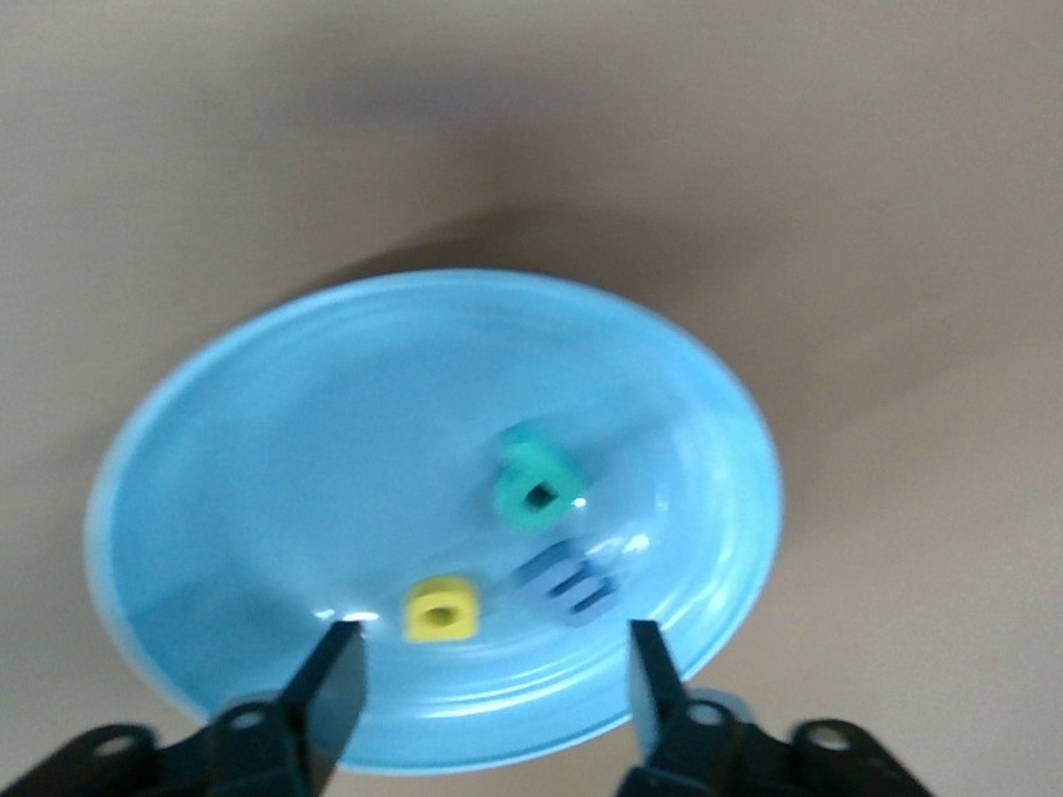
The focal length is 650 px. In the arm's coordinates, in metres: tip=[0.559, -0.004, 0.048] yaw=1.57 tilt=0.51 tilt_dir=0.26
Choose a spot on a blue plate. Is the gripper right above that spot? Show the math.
Blue plate: pixel (233, 482)
Spot straight below the gripper: (481, 515)
Offset right in the image ≈ -0.070 m
Offset up in the image ≈ 0.024 m
Image right, in the arm's axes = (cos(yaw), sin(yaw)) = (cos(1.57), sin(1.57)) = (0.001, 1.000)
Image up, in the arm's axes = (-sin(yaw), cos(yaw)) = (-1.000, 0.001)
Move = offset right × image right + offset up × image up = -0.070 × (0.001, 1.000) + 0.024 × (-1.000, 0.001) = (-0.024, -0.070) m
Goal = tip + move = (0.559, -0.004) + (-0.024, -0.070) = (0.535, -0.074) m
Distance to move = √((-0.024)² + (-0.070)²) = 0.074 m
Lined up (within 0.02 m)? 0.074 ≥ 0.02, so no
